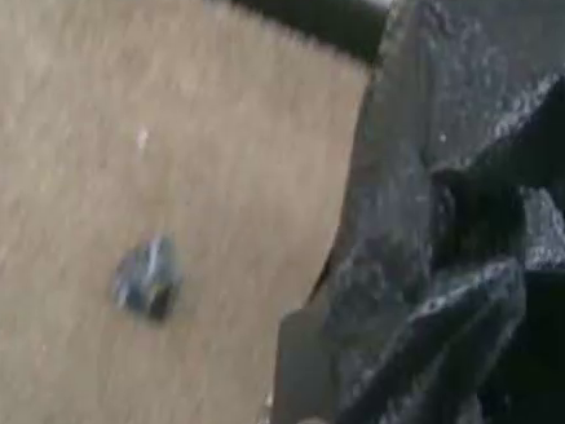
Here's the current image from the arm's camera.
What's the z-distance of pixel column 70, row 203 from the camera?
Options: 40.5 cm | 83.5 cm | 172.2 cm | 19.7 cm
40.5 cm
What's the z-distance of pixel column 115, row 317 from the camera?
Options: 63.8 cm | 39.0 cm | 14.6 cm | 23.8 cm
39.0 cm
What's the z-distance of pixel column 133, row 128 from the camera?
Options: 43.8 cm | 92.7 cm
43.8 cm
What's the z-distance of pixel column 246, row 25 from the camera?
Options: 25.0 cm | 50.2 cm
50.2 cm
